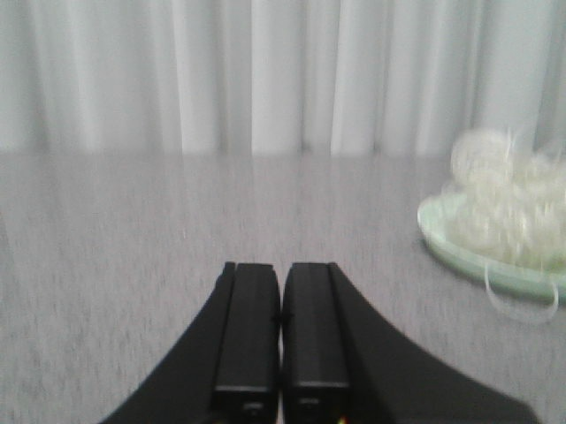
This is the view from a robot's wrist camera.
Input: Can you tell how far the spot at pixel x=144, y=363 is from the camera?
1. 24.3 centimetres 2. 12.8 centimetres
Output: 1
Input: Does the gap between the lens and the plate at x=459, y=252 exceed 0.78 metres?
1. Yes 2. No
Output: 2
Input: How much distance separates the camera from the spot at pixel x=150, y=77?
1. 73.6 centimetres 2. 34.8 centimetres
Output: 1
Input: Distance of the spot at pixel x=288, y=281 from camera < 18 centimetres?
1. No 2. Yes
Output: 2
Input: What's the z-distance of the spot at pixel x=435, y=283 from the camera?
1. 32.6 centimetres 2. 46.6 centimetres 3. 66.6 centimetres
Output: 1
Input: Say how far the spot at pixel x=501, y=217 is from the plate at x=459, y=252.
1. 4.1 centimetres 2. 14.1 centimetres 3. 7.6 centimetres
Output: 1
